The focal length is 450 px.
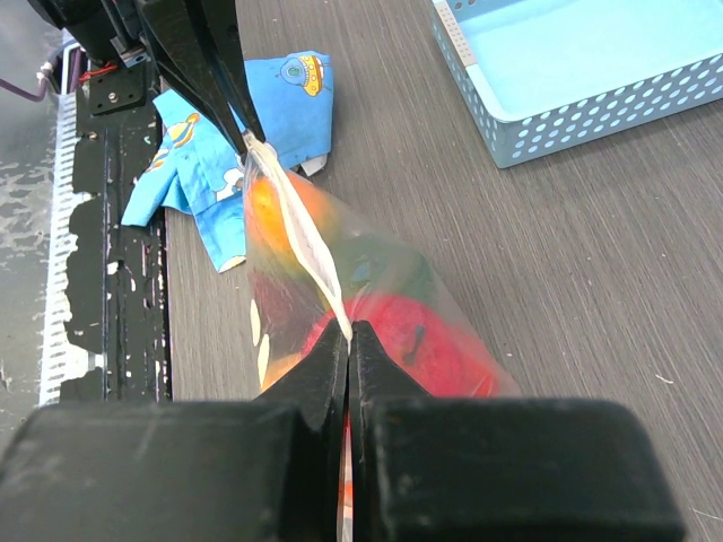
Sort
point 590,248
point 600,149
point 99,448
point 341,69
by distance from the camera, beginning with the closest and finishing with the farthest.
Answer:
1. point 99,448
2. point 590,248
3. point 600,149
4. point 341,69

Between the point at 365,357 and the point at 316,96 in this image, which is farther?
the point at 316,96

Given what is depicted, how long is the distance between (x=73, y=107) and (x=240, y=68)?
38.5cm

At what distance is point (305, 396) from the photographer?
0.084m

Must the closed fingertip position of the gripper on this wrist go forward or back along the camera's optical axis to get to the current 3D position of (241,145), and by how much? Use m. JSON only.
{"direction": "forward", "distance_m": 0.164}

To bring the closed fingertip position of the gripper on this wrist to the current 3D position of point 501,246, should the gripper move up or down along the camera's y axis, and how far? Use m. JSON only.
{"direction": "up", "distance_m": 0.044}

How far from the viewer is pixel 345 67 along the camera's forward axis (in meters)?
0.491

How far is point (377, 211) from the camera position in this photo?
0.422 metres

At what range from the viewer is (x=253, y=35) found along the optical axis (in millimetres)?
533

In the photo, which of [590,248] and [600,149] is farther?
[600,149]

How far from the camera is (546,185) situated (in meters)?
0.401

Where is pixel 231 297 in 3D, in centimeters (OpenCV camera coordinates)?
(-11.7, 2.0, 41.7)

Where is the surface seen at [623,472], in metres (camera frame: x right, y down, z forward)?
(0.019, 0.014, 0.031)

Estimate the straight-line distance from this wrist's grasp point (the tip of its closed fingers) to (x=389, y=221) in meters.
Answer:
0.277

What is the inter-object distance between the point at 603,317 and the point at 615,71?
0.823ft

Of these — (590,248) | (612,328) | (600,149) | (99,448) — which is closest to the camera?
(99,448)

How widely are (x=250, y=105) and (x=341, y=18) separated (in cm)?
29.3

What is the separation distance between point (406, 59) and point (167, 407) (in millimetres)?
514

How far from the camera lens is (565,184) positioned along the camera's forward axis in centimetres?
39.8

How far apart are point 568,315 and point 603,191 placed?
4.76 inches

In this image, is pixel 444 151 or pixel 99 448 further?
pixel 444 151

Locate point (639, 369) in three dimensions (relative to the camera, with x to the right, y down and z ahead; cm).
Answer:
(21.8, 7.2, 33.6)

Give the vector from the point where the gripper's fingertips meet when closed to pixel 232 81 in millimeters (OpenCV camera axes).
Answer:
(-77, -143, 134)

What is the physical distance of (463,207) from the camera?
40.8cm

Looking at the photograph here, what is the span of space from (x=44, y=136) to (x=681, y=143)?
68.5cm

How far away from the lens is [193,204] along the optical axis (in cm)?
42.1

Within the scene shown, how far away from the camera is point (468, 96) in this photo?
421mm
